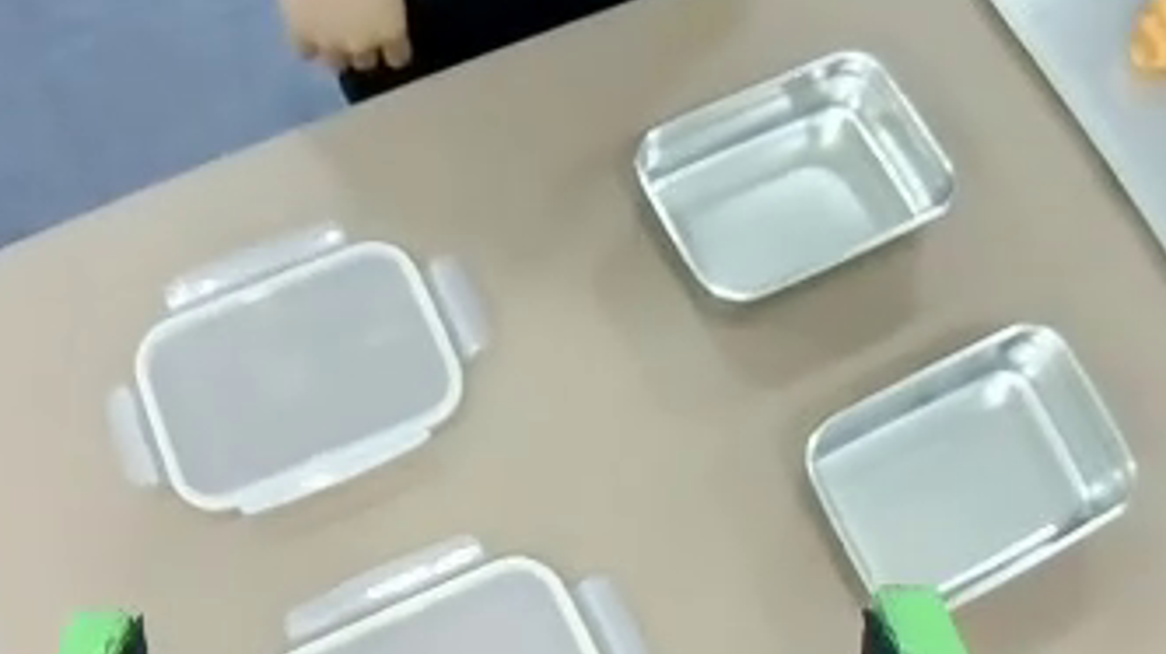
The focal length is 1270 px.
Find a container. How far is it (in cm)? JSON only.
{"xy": [793, 176], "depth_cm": 82.6}
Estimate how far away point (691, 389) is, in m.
0.765
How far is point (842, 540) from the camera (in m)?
0.683
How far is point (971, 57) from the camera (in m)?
0.861
